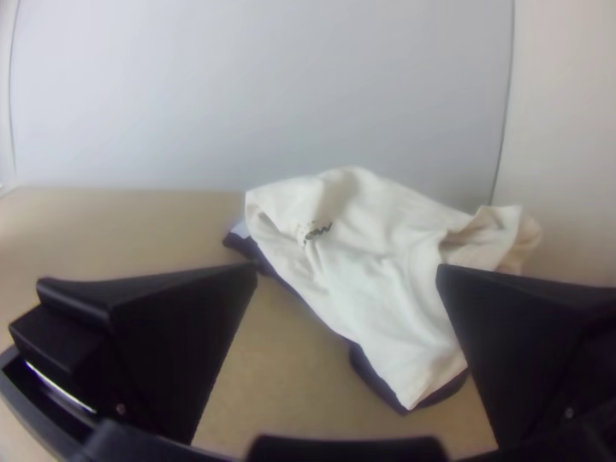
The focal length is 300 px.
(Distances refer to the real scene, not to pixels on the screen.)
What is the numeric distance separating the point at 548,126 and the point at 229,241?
764 mm

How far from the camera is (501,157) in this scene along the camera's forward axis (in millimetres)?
691

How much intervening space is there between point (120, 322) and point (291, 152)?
0.698 m

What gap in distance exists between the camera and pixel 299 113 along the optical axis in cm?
66.3

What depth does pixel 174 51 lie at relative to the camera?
0.592 m

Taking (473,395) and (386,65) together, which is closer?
(473,395)

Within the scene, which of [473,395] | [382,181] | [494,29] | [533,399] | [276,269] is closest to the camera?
[533,399]

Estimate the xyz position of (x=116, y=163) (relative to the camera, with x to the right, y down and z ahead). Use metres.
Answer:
(-0.589, -0.179, 0.739)

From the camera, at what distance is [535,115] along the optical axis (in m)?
0.550

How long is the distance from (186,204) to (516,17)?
93.9 centimetres

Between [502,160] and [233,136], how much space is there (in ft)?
2.457

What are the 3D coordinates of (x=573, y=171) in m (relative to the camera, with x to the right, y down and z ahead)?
(0.629, -0.123, 0.477)

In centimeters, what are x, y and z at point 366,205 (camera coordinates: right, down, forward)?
(6.1, -2.6, 30.1)

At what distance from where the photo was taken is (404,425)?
168 millimetres

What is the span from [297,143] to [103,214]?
47.5cm

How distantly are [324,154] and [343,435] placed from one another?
2.090 feet

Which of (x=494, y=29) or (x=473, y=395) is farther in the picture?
(x=494, y=29)

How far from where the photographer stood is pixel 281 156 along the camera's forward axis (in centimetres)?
71.6

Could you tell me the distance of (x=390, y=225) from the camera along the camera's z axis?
0.886 ft

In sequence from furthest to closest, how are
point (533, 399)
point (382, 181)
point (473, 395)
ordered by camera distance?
1. point (382, 181)
2. point (473, 395)
3. point (533, 399)

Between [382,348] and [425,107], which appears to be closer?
[382,348]

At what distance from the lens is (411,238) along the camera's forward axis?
0.248m

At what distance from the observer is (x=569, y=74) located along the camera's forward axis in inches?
16.43
